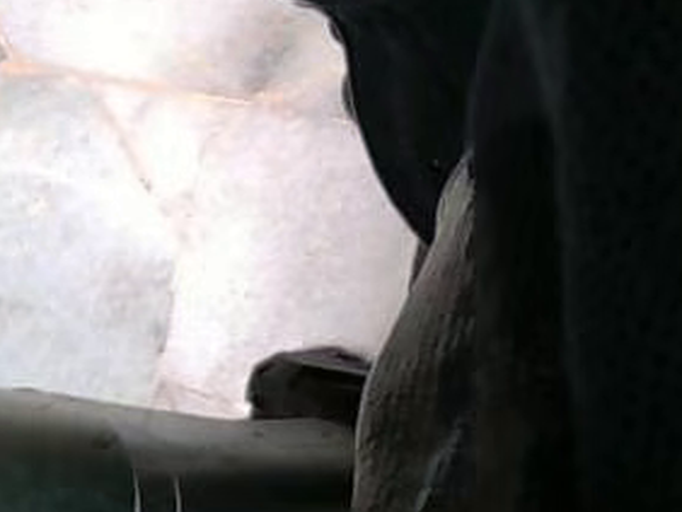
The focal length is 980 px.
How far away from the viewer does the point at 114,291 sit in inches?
33.14

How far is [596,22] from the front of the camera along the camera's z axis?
0.07m

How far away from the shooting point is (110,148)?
0.85 meters

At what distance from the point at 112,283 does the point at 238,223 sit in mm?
121

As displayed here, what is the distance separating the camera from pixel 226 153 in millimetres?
813

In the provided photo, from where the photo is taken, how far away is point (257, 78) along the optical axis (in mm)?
807

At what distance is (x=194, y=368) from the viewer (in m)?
0.81

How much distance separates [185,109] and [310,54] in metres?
0.12

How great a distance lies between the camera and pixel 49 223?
866mm

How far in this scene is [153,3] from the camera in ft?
2.77

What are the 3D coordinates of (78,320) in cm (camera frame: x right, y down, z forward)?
(-21.4, 5.2, 85.2)

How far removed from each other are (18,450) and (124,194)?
0.62 m

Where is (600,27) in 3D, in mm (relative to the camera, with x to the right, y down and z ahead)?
(19, -17, 70)

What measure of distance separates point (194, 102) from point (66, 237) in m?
0.16

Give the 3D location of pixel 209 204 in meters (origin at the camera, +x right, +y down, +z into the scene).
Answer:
(-0.104, -0.043, 0.816)

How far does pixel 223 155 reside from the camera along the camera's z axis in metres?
0.81
